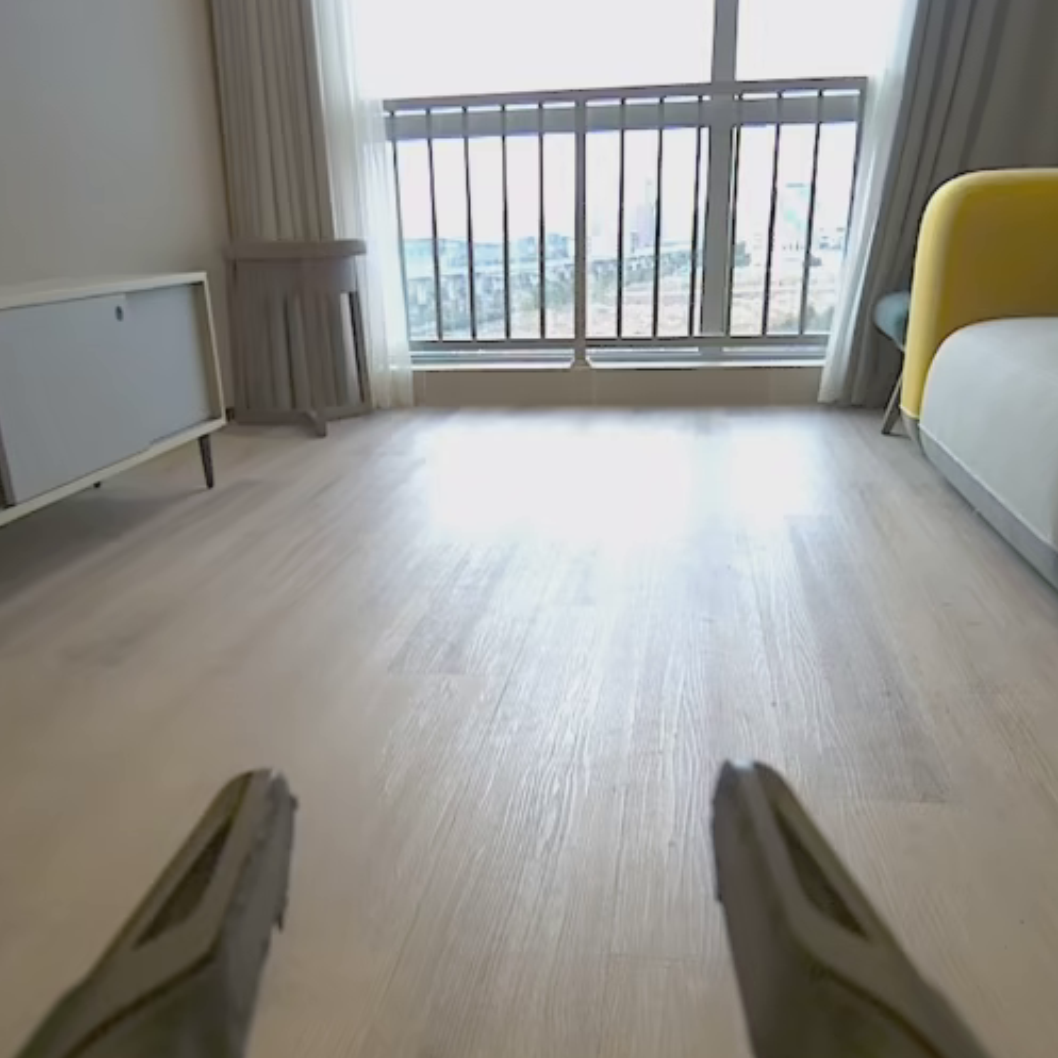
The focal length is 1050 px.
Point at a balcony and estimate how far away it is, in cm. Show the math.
Position in the image: (565, 209)
Edge pixels: (625, 88), (628, 360)
Apparent size = sqrt((628 - 625)^2 + (360 - 88)^2) = 272 px
Real size ≈ 89.1 cm
Depth = focal length * real size / apparent size = 1050 * 89.1 / 272 = 344.0 cm
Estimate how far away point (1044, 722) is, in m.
1.299
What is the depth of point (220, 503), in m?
2.533
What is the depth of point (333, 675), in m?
1.551
